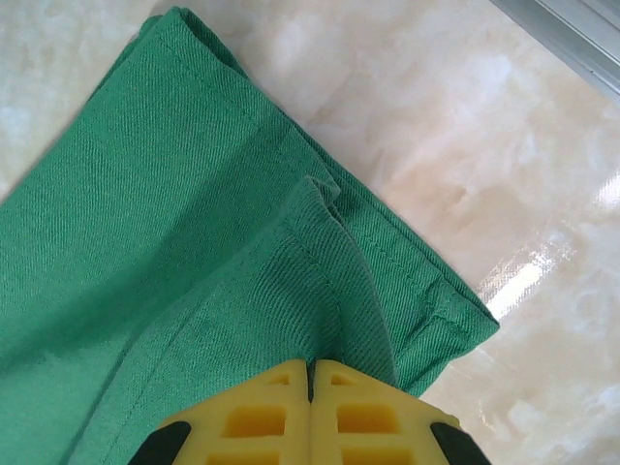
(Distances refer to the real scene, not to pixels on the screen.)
Euclidean distance the spot at pixel (x=105, y=47) to the spot at pixel (x=263, y=77) = 8.5cm
the spot at pixel (x=329, y=60) z-depth = 17.2cm
the spot at pixel (x=210, y=410) depth estimate = 6.7cm
line length the spot at pixel (x=210, y=410) to the spot at pixel (x=472, y=365) = 15.5cm
estimated depth of the spot at pixel (x=105, y=47) = 19.1cm
the spot at pixel (x=458, y=362) z distance from camera = 18.6cm
the spot at pixel (x=472, y=365) camera range = 18.5cm
